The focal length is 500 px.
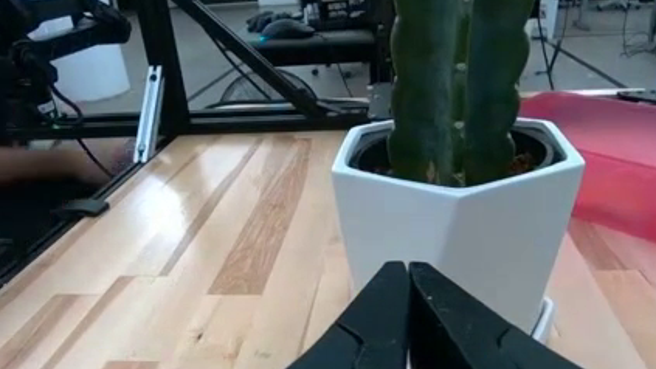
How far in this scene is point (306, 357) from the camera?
6.5 cm

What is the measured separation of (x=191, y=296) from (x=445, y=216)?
0.838 feet

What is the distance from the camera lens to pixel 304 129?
2.570 ft

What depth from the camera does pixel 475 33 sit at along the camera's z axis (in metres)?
0.235

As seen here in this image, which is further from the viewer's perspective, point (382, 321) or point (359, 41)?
point (359, 41)

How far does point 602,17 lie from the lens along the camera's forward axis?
520.2cm

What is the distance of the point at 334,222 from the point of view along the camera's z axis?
506 mm

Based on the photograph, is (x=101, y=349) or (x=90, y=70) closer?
(x=101, y=349)

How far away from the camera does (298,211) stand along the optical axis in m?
0.535

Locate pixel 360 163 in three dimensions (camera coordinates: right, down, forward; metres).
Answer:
(0.020, -0.012, 0.300)

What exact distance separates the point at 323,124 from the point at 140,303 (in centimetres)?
43.8

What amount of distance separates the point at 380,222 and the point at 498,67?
9.8 centimetres

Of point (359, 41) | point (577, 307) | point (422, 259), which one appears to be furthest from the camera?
point (359, 41)

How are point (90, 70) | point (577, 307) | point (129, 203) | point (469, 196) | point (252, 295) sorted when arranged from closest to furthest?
point (469, 196) → point (577, 307) → point (252, 295) → point (129, 203) → point (90, 70)

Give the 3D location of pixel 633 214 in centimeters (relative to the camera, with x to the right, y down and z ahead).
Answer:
(27.1, 2.7, 42.8)

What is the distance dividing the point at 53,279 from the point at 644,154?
632 millimetres

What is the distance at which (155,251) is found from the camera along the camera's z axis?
48.3 cm

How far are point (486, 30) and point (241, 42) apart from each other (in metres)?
0.553

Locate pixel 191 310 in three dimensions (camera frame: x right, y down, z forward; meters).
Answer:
(-0.105, 0.098, 0.395)

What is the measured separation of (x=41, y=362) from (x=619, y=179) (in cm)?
47.7

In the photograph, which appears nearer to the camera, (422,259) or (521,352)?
(521,352)

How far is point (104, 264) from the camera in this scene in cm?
47.0

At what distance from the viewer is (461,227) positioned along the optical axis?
234 millimetres
